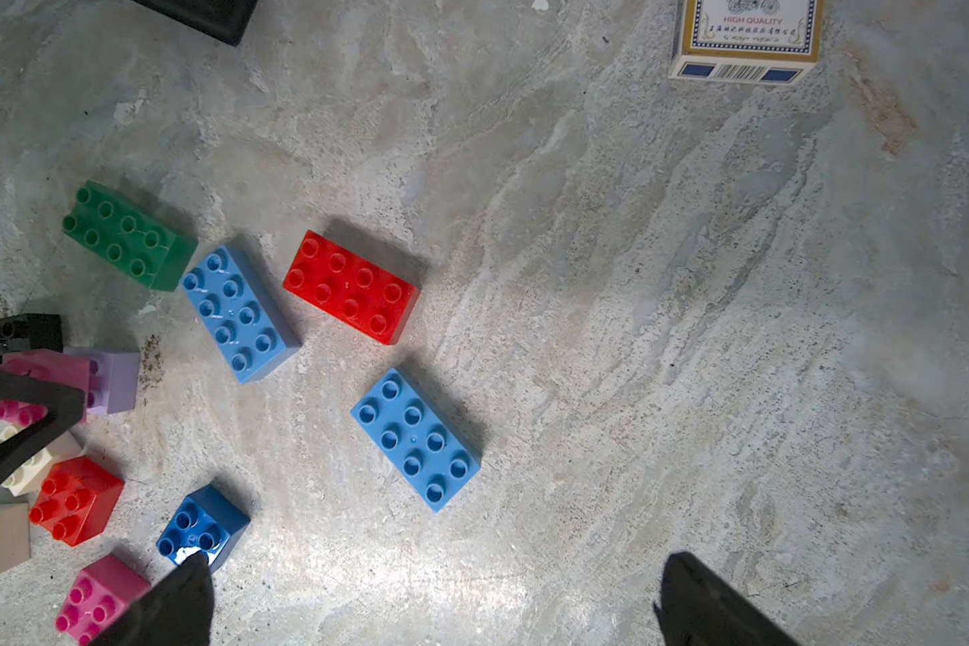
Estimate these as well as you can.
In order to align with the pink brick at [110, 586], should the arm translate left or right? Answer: left
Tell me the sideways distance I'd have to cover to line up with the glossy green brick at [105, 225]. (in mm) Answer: 181 millimetres left
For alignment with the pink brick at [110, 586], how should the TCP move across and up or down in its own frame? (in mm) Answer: 171 millimetres left, 138 millimetres down
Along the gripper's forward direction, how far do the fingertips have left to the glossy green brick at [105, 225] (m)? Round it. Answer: about 0.18 metres
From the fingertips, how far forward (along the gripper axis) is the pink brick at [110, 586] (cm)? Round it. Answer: about 9 centimetres
